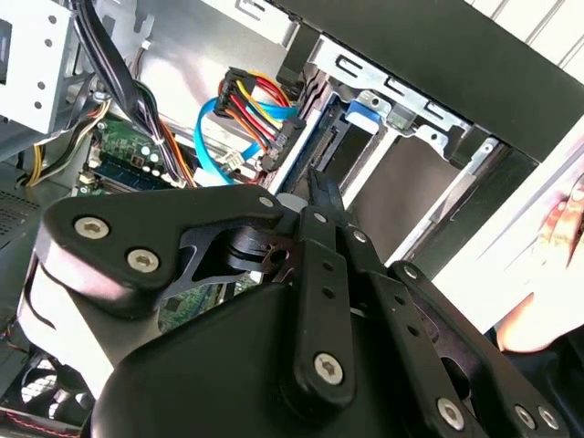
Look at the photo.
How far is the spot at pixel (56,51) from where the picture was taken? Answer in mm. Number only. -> 158
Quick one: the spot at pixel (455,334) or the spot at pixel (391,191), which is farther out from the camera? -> spot at pixel (391,191)
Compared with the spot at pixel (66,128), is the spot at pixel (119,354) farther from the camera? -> Nope.
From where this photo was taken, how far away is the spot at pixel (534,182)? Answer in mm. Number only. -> 367
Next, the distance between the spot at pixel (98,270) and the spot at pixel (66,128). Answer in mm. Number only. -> 244
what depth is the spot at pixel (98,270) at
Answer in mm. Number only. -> 65
